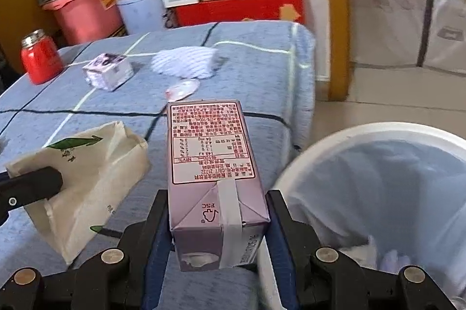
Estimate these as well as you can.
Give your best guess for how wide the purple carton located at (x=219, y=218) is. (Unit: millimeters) 36 millimeters
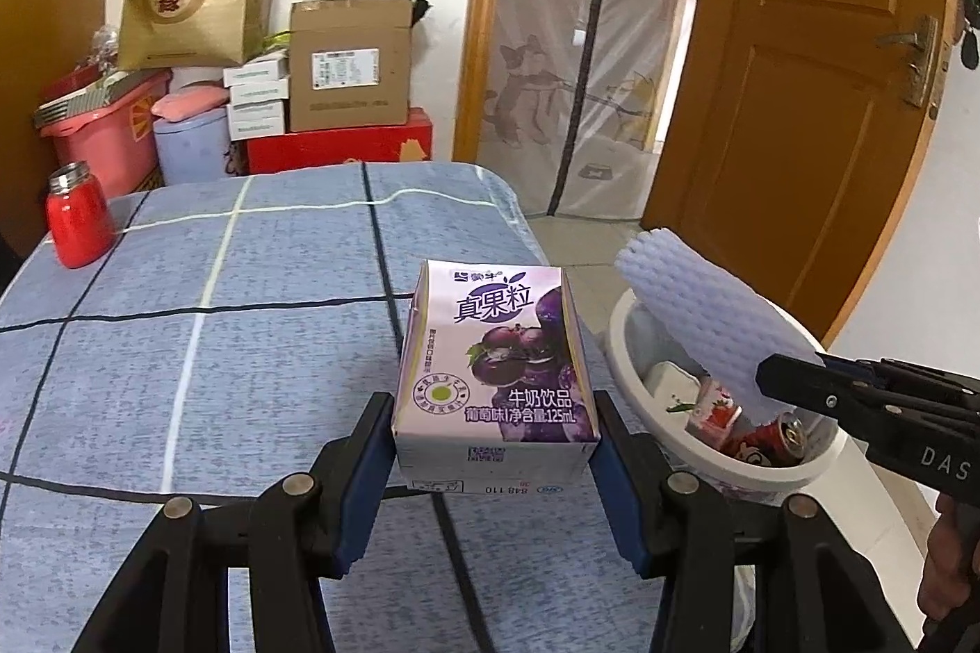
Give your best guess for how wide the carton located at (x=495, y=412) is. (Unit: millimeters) 50 millimeters
